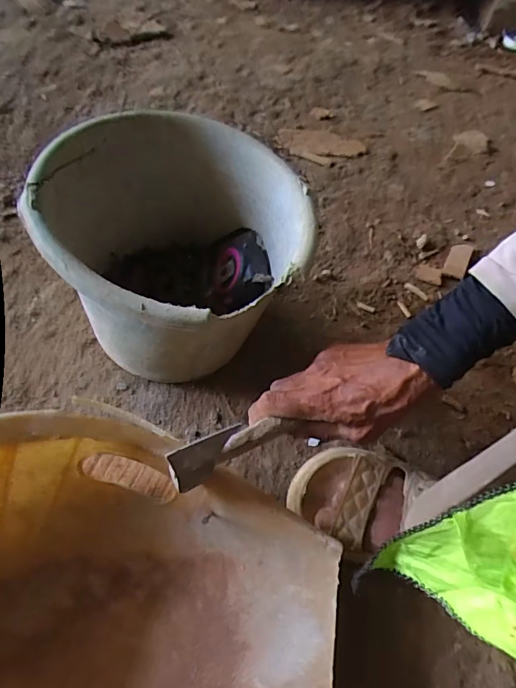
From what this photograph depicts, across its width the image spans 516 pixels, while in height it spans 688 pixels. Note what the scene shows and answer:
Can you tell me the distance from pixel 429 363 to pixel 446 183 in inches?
24.38

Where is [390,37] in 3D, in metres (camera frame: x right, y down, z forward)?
(0.354, -0.817, 1.203)

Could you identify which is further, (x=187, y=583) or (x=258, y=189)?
(x=258, y=189)

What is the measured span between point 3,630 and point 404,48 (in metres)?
1.397

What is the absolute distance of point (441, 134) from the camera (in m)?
0.925

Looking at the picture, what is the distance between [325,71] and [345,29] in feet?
1.054

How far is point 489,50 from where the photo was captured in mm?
1231

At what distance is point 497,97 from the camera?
3.417 ft

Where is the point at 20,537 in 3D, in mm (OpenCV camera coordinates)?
(-208, 170, 396)

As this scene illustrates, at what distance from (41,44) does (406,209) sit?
838 mm

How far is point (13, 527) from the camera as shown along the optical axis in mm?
394

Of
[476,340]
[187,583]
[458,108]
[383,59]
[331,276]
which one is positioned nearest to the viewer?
[476,340]

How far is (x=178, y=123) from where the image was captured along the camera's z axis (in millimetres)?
496

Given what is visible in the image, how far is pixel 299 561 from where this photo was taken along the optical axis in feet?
1.291

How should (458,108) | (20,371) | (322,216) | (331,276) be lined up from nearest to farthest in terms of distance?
1. (20,371)
2. (331,276)
3. (322,216)
4. (458,108)

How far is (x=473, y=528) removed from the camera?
16.5 cm

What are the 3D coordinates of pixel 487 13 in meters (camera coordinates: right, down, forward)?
(0.654, -0.943, 1.288)

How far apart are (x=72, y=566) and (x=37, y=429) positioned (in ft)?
0.442

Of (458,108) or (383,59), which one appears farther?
(383,59)

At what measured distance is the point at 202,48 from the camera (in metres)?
1.020

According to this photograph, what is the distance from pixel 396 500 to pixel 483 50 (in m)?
1.334

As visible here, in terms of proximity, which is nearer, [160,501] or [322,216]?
[160,501]

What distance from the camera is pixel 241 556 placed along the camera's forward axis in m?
0.402
